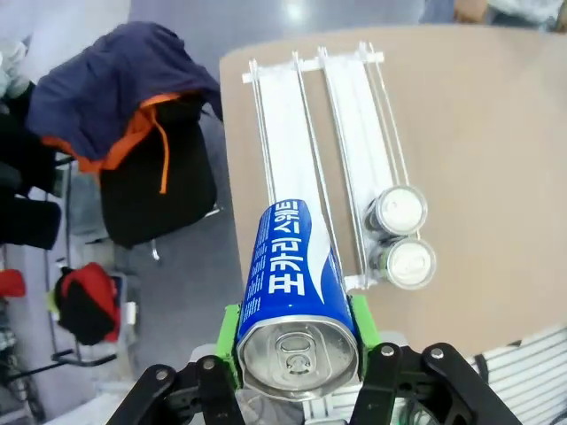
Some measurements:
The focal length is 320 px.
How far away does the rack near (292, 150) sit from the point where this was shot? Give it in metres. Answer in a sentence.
The rack near (292, 150) is at a depth of 0.493 m.
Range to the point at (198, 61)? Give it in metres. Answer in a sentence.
The point at (198, 61) appears at a camera distance of 1.555 m.
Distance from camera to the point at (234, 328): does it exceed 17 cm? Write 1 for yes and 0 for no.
0
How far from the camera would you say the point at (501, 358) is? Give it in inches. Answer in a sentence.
Seen from the camera, the point at (501, 358) lies at a depth of 21.7 in.
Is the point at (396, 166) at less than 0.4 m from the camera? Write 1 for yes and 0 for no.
0
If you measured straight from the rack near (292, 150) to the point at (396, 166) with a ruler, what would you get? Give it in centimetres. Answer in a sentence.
The real-world distance between the rack near (292, 150) and the point at (396, 166) is approximately 16.5 cm.
